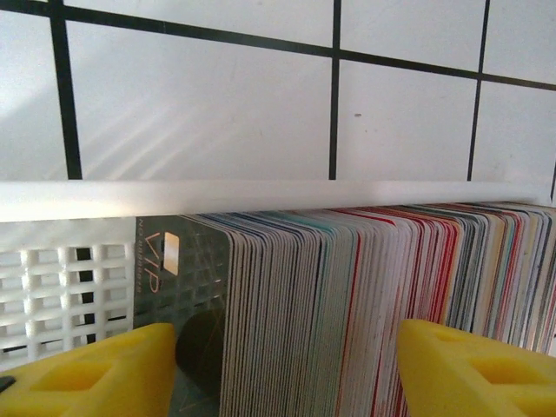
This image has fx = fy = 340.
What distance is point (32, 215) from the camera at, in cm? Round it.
7 centimeters

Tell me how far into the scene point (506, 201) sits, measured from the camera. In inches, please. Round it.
6 inches

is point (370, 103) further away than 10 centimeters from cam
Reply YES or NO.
YES

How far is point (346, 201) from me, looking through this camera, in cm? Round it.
11 centimeters

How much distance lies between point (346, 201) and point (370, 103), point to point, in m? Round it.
0.07 meters

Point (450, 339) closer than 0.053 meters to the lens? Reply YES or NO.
NO

